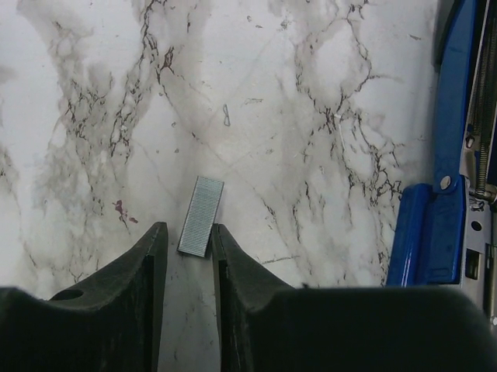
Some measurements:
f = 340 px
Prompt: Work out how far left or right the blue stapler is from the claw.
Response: right by 10.0 cm

